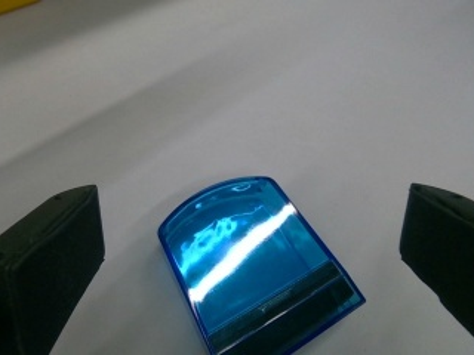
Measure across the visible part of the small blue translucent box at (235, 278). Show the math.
Physical size: about 4.8 cm
Edge pixels: (192, 309), (310, 227)
Size in the image = sqrt((310 - 192)^2 + (309 - 227)^2) = 144 px
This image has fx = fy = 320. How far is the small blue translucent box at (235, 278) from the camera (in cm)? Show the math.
Distance = focal length * physical size / size in the image = 320 * 4.8 / 144 = 10.7 cm
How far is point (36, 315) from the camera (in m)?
0.062
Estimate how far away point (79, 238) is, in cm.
7.8
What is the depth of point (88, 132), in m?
0.146
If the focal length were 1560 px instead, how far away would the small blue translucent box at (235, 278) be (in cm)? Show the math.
Distance = focal length * physical size / size in the image = 1560 * 4.8 / 144 = 52.0 cm
